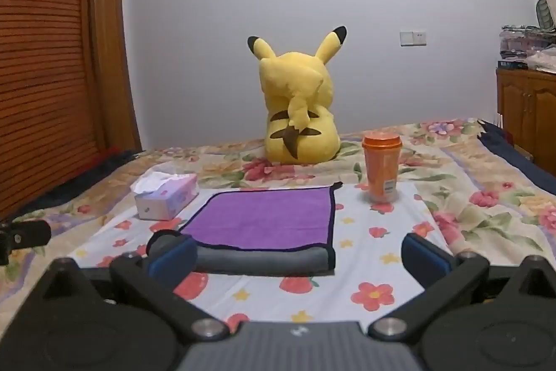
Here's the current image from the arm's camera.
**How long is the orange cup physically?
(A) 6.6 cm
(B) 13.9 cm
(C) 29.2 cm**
B

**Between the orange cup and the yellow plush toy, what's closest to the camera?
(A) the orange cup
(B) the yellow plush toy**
A

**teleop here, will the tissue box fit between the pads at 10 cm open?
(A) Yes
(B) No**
A

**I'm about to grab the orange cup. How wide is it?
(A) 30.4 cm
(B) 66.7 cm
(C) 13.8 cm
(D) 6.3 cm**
D

